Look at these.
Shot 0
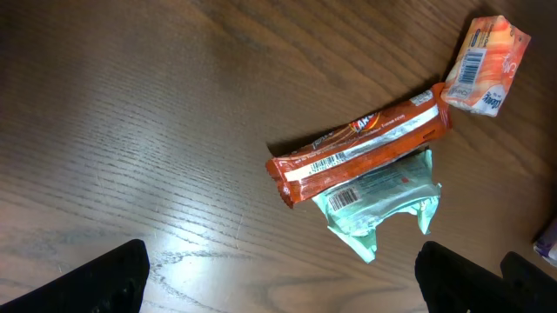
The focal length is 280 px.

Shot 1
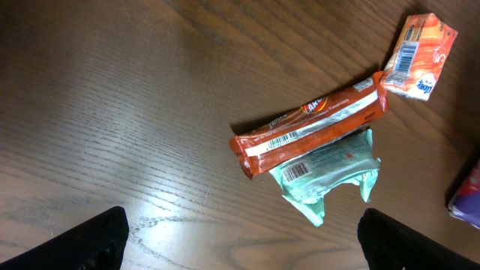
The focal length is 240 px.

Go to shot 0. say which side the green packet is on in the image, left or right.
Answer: right
